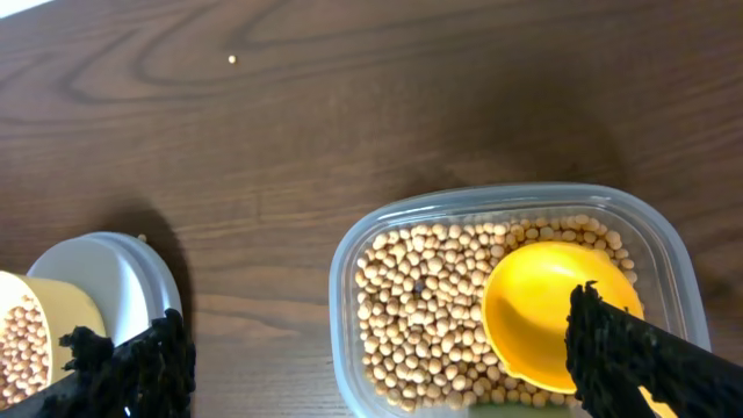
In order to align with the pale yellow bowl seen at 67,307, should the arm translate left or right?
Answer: Left
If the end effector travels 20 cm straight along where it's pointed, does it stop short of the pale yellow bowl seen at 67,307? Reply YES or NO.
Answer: NO
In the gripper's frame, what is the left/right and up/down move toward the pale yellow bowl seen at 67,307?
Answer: Left: 19.7 cm / down: 9.0 cm
